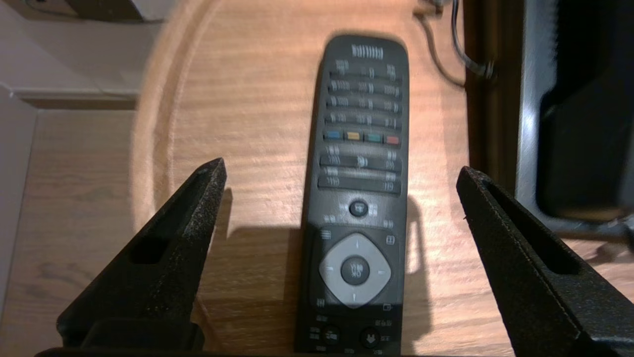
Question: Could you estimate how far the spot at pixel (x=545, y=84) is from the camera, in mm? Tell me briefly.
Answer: 148 mm, roughly.

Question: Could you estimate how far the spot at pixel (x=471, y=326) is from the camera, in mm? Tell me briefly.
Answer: 183 mm, roughly.

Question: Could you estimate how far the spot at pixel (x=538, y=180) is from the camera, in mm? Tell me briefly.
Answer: 152 mm, roughly.

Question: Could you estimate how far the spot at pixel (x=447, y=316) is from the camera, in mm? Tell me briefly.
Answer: 183 mm, roughly.

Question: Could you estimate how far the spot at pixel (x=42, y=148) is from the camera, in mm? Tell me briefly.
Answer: 811 mm, roughly.

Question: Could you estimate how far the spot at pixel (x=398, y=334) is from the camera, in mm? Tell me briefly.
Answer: 149 mm, roughly.

